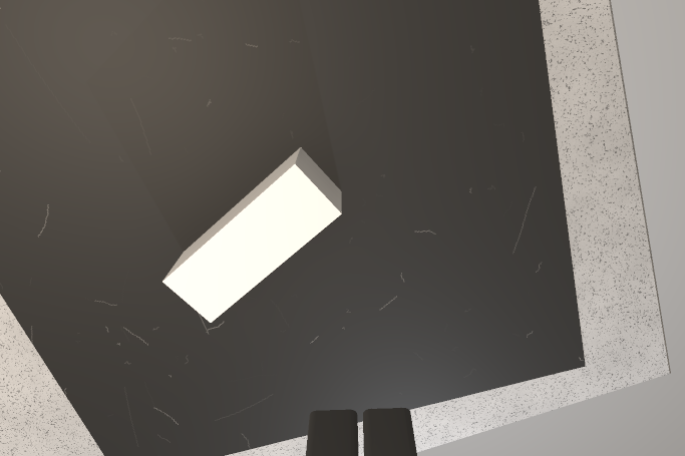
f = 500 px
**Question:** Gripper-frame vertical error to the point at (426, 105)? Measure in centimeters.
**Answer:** 2.3 cm up

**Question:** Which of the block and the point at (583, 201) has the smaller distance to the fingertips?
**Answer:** the block

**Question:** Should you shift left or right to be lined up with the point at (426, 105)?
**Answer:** right

